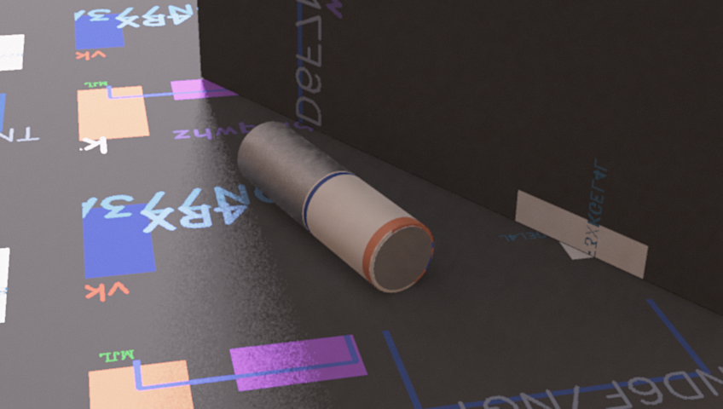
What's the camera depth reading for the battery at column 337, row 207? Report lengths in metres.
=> 0.276 meters
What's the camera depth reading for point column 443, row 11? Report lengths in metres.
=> 0.295 meters
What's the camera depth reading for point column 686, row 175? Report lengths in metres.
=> 0.259 meters
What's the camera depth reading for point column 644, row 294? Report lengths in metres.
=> 0.274 meters
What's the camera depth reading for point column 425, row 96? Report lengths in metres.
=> 0.310 meters
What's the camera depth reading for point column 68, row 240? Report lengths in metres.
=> 0.291 meters
